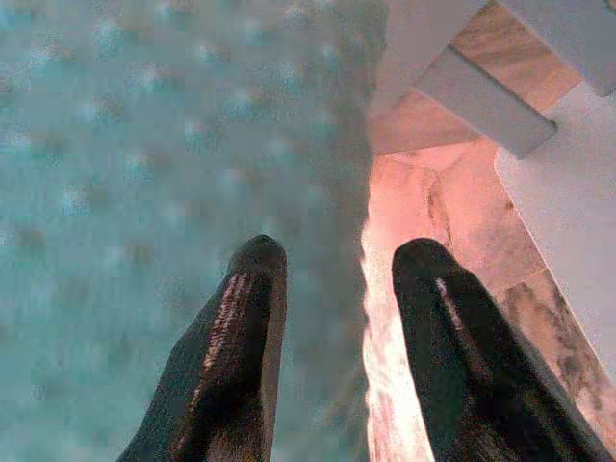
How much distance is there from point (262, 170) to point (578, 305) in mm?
350

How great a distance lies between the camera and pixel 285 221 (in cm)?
12.3

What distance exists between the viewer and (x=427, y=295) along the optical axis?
0.076 metres

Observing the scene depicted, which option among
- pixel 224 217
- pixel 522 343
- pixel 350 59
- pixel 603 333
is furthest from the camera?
pixel 603 333

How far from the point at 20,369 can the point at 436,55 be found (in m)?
0.342

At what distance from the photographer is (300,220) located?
125 mm

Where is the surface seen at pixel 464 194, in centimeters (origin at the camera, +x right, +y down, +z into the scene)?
(32.6, -5.6, 81.9)

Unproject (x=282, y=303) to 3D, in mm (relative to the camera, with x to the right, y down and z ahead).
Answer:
(-6, 17, 83)

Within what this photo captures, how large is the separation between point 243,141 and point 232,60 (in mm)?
33

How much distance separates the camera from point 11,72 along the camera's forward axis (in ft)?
0.409

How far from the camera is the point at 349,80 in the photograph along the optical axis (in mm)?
149

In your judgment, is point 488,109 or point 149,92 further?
point 488,109

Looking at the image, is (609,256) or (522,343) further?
(609,256)

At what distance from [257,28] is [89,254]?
0.324 ft

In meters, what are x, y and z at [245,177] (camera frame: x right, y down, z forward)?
(-0.020, -0.014, 0.124)

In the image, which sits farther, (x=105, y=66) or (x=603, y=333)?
(x=603, y=333)

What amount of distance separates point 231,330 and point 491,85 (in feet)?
1.255

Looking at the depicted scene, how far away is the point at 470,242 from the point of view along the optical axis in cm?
78.4

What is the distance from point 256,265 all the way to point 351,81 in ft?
0.325

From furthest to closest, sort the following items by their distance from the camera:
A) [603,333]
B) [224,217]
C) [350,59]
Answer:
1. [603,333]
2. [350,59]
3. [224,217]

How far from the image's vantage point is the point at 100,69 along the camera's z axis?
0.127m

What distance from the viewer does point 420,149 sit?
0.948 metres

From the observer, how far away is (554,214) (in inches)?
15.04
